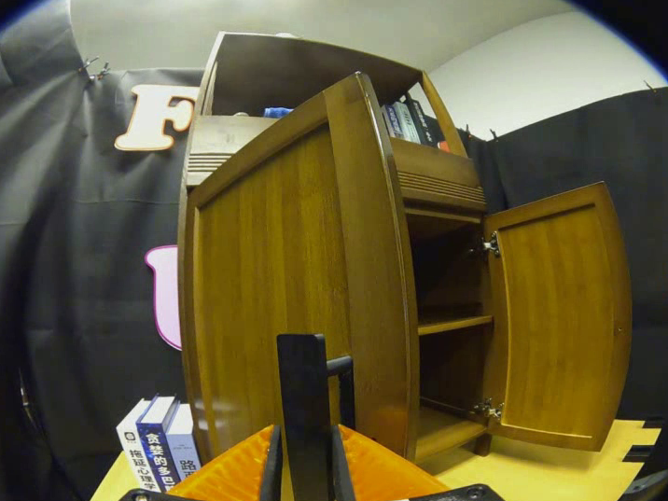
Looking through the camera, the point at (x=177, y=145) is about 71 cm away.
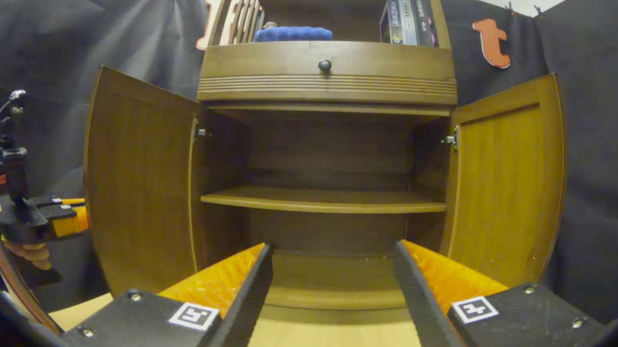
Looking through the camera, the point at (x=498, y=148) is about 31 cm away.
